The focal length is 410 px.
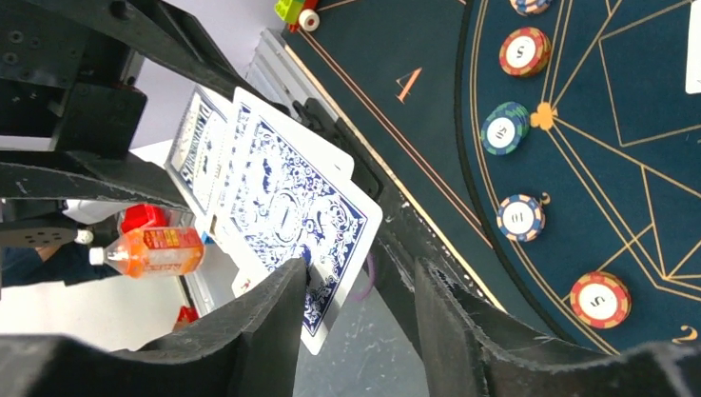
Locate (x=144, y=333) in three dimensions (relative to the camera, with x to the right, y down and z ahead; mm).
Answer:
(-1306, 856, 2599)

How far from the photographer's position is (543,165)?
357 mm

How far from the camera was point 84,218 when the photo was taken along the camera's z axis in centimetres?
46.1

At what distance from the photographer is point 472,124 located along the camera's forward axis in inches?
16.24

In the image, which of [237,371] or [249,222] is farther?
[249,222]

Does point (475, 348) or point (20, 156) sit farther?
point (20, 156)

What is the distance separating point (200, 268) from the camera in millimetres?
900

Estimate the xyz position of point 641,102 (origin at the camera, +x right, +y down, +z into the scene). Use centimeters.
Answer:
(21.8, -7.2, 30.3)

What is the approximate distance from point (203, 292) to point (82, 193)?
0.730 m

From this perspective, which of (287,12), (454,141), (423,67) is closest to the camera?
(454,141)

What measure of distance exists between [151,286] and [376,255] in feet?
8.901

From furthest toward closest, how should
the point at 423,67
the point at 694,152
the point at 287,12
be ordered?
the point at 287,12 > the point at 423,67 > the point at 694,152

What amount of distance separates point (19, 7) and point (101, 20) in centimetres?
2.9

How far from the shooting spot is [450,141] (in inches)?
17.08

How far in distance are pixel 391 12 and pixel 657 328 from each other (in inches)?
16.50

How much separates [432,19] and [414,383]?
0.404 m

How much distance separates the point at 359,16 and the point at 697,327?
0.480 m

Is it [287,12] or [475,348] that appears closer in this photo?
[475,348]

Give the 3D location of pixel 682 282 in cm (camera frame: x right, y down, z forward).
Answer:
(23.5, 5.9, 28.0)

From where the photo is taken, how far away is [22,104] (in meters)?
0.202

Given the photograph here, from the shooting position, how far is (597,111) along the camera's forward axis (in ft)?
1.068

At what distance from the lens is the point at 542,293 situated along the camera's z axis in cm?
35.5

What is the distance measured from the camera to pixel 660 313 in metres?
0.289
